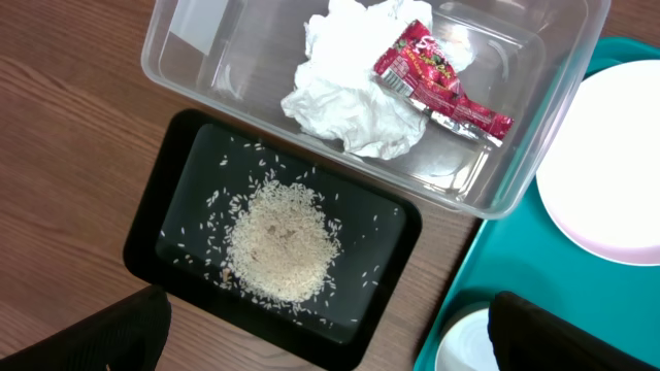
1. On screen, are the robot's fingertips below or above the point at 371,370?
In the frame, the robot's fingertips are above the point at 371,370.
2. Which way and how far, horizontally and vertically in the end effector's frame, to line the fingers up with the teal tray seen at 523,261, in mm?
Move 195 millimetres to the right and 144 millimetres down.
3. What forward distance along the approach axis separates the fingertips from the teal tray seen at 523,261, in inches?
It's 8 inches.
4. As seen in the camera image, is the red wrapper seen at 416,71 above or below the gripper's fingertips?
In the camera image, the red wrapper seen at 416,71 is above the gripper's fingertips.
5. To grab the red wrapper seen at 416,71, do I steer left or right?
My answer: right.
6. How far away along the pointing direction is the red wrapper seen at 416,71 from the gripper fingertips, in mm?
Around 258 millimetres to go.
